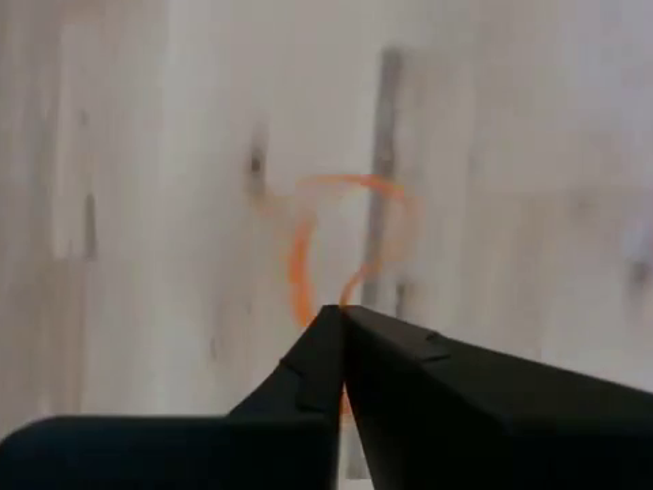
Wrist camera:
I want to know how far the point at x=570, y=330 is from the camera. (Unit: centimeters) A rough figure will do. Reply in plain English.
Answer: From where the picture was taken, the point at x=570, y=330 is about 21 cm away.
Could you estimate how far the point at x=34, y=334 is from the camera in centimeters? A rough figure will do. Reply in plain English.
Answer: In this image, the depth of the point at x=34, y=334 is roughly 17 cm.
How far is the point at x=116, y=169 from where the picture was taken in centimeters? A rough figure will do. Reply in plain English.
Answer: The camera's distance to the point at x=116, y=169 comes out to 17 cm.
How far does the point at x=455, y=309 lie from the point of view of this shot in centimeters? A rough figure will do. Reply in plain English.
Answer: In this image, the depth of the point at x=455, y=309 is roughly 20 cm.
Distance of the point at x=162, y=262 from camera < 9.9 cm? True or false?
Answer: false
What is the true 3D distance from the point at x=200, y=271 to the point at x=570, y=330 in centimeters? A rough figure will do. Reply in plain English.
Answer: As the crow flies, the point at x=200, y=271 to the point at x=570, y=330 is 17 cm.
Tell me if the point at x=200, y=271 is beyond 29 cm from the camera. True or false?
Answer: false
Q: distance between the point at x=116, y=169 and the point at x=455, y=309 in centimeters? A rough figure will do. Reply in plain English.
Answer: As the crow flies, the point at x=116, y=169 to the point at x=455, y=309 is 15 cm.
